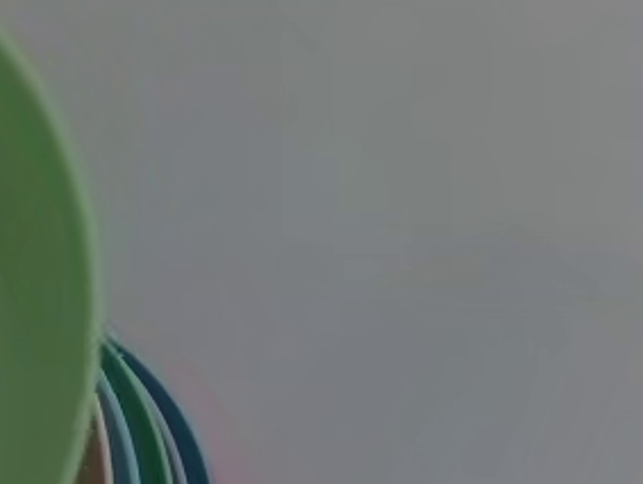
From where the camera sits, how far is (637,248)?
0.52 meters

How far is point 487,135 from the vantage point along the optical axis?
0.54 meters

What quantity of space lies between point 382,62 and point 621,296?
0.13 metres

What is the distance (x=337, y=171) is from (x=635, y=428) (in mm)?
150

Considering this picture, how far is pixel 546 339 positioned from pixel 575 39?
0.400ft

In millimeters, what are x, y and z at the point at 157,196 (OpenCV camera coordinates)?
(-65, -18, 549)

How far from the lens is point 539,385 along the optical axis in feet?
1.69

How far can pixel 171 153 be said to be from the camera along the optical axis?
0.55 m

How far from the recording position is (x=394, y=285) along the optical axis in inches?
20.88

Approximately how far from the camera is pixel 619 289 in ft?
1.71

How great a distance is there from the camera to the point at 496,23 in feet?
1.81

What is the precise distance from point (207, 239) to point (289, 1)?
10.5cm

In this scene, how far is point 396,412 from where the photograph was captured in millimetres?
519

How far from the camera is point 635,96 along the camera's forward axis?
537mm

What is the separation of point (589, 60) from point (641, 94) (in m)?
0.03

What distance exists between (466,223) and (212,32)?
132 millimetres

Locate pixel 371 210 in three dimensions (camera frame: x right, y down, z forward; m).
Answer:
(0.020, -0.012, 0.538)

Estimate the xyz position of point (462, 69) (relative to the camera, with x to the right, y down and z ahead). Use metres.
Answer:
(0.057, -0.069, 0.547)
